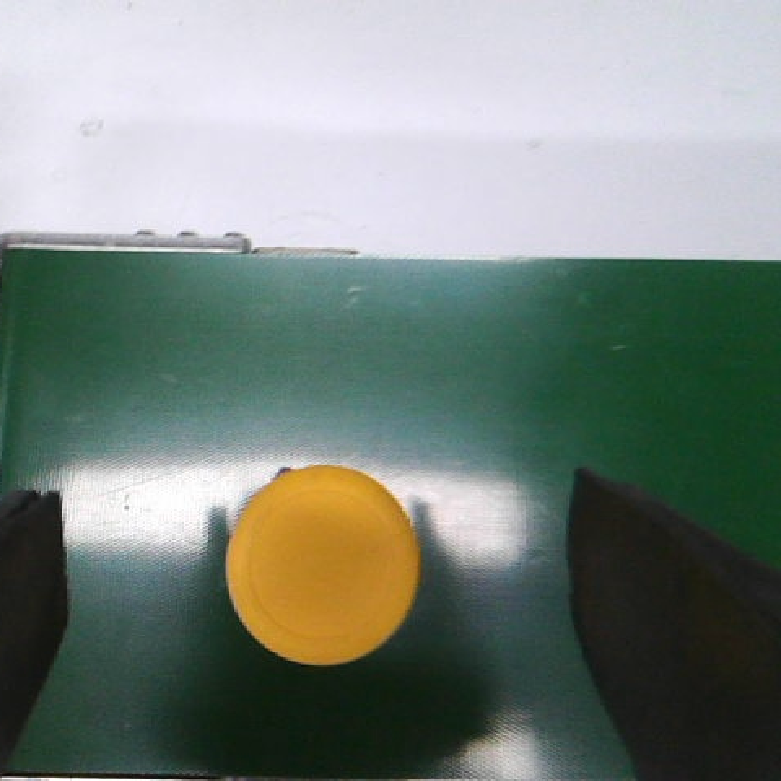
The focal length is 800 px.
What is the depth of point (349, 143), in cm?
32.6
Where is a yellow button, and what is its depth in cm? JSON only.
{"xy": [324, 562], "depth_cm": 14.8}
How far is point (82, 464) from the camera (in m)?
0.234
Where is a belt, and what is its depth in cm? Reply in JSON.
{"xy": [607, 373], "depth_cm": 23.6}
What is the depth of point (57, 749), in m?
0.218
